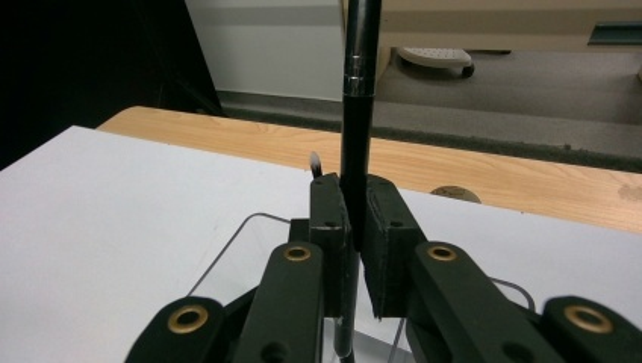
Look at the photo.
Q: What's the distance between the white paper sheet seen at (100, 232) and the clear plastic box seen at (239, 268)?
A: The distance is about 238 mm.
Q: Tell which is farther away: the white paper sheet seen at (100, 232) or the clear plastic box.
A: My answer is the white paper sheet.
